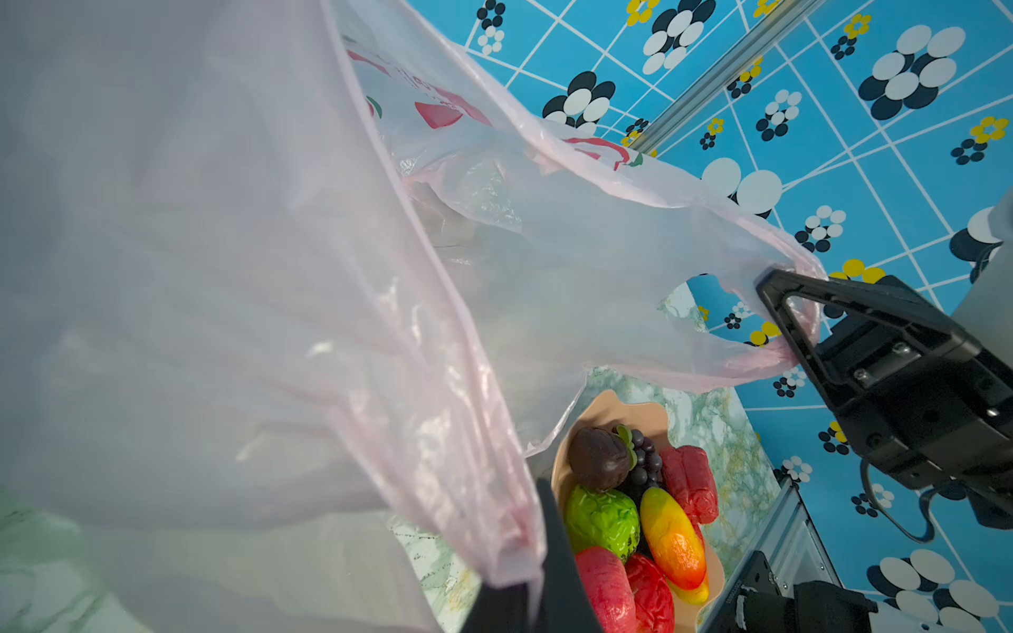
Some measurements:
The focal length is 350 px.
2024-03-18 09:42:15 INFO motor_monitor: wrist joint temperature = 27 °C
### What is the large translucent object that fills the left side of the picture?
A plastic bag

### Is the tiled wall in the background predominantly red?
No, the tiled wall is predominantly blue.

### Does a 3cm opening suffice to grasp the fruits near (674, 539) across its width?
no

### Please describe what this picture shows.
A translucent, pinkish-white plastic bag is held open by black grippers above a marble-patterned surface, with a tray of assorted fruits and vegetables below and blue floral tiles in the background.

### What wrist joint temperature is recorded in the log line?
The recorded wrist joint temperature is 27 °C.

